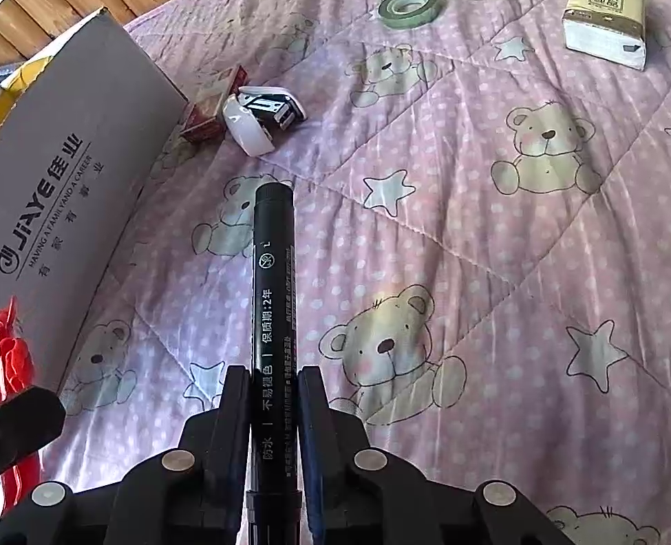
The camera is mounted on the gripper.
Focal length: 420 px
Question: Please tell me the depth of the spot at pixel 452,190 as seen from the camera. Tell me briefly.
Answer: 19.9 cm from the camera.

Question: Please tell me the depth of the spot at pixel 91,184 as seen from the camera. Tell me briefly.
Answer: 25.6 cm from the camera.

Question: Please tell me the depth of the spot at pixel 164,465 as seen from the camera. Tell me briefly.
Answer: 7.4 cm from the camera.

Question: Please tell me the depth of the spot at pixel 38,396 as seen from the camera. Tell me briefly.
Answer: 10.3 cm from the camera.

